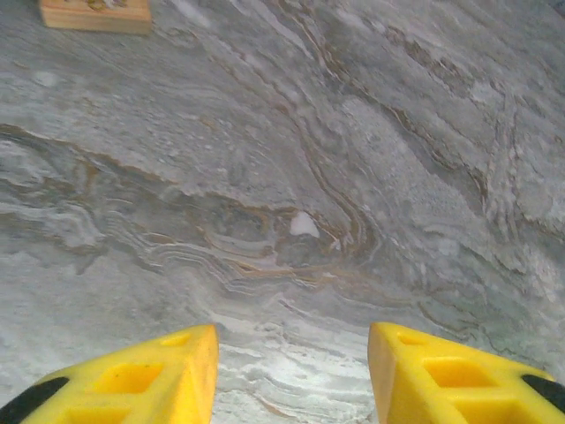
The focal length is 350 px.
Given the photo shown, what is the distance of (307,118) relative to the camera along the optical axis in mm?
269

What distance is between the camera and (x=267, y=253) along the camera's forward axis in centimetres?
22.1

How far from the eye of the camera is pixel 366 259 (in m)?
0.250

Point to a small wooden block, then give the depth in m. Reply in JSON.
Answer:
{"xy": [94, 13], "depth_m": 0.212}

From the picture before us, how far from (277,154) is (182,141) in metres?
0.066

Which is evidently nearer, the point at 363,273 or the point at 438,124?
the point at 363,273

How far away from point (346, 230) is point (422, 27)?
0.268 meters

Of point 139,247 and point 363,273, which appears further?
point 363,273

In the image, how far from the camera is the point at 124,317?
178 mm

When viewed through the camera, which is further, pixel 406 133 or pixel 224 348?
pixel 406 133

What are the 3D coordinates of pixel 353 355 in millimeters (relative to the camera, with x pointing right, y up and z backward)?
(43, -92, -222)

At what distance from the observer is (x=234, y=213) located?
22.1cm

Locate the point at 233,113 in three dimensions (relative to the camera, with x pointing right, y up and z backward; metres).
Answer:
(-0.038, 0.070, -0.244)

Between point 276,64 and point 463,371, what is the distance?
0.845 ft

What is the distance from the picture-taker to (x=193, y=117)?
9.06 inches

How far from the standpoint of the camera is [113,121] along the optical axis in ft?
0.683

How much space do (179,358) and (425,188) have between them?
0.271m

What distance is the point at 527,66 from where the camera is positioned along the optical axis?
44.4 cm
